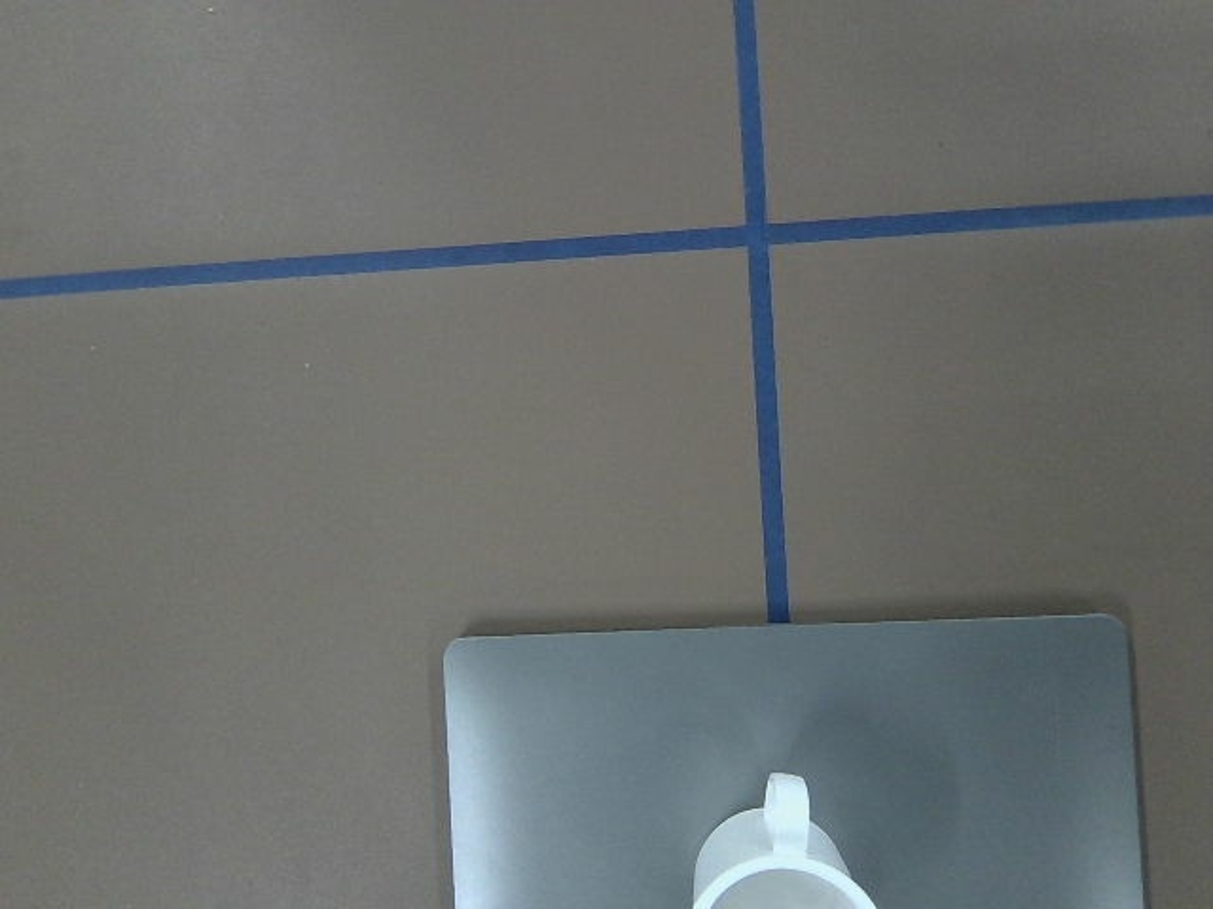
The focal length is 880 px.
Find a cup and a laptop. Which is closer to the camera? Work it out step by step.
Cup: at (781, 864), depth ≈ 33.0 cm
Laptop: at (569, 758), depth ≈ 40.2 cm
Depths: 33.0 < 40.2
Closer to the camera: cup
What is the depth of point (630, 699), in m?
0.401
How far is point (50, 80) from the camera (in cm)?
44.7
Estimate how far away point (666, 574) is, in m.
0.411
